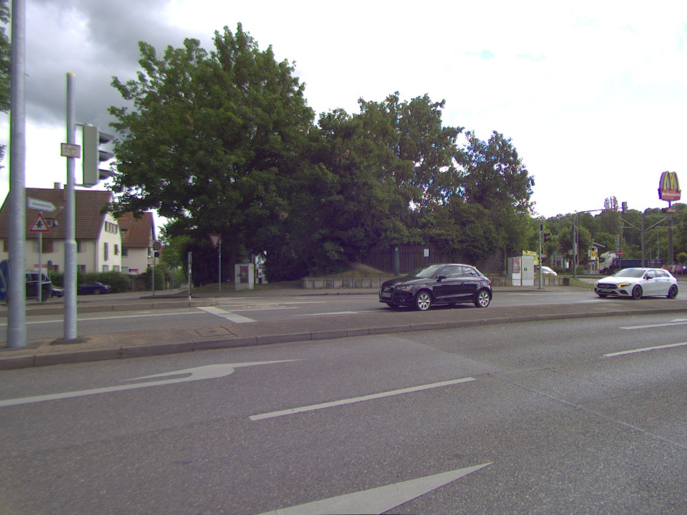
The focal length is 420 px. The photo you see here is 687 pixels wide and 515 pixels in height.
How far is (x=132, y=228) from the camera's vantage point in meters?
70.3

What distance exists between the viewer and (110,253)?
5948 centimetres

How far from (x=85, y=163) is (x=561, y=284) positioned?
2596 centimetres

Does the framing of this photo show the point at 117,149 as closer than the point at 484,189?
Yes

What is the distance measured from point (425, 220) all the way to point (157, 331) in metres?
23.5

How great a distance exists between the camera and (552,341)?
7318mm

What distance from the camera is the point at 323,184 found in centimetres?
2305

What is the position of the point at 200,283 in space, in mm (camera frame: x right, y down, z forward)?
(-9562, 1674, 29092)

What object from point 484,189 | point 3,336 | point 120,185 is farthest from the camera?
point 484,189

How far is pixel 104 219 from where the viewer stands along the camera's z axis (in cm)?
5683

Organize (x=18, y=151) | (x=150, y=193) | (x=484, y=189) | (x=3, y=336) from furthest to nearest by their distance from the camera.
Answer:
1. (x=484, y=189)
2. (x=150, y=193)
3. (x=3, y=336)
4. (x=18, y=151)

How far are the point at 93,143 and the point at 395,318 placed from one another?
20.6 feet

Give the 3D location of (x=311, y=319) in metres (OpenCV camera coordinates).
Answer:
(-0.65, 1.23, 8.79)

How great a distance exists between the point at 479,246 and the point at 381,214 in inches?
248

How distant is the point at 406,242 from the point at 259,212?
8390mm

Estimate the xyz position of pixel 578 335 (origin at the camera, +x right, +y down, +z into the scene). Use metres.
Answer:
(4.62, 1.47, 8.00)

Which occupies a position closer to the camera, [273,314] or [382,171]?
[273,314]

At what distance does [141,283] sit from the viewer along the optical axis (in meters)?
55.0

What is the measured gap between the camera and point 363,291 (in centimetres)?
1923

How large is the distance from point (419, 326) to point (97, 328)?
6.01m

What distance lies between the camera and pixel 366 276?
22370 mm

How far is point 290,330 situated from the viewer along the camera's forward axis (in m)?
7.67

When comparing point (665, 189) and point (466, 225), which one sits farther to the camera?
point (665, 189)
